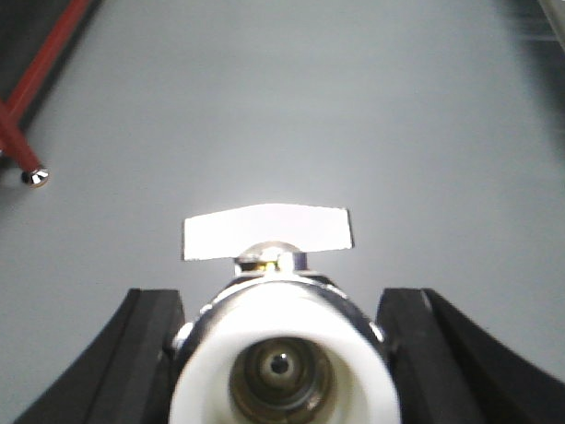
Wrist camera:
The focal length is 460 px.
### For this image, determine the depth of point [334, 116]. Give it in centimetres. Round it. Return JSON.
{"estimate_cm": 163}

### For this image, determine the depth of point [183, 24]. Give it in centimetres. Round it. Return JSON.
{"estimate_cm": 196}

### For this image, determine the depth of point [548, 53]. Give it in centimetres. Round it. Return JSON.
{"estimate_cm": 187}

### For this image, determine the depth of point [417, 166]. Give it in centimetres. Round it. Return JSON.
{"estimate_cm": 150}

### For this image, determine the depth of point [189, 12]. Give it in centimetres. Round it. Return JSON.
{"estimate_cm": 201}

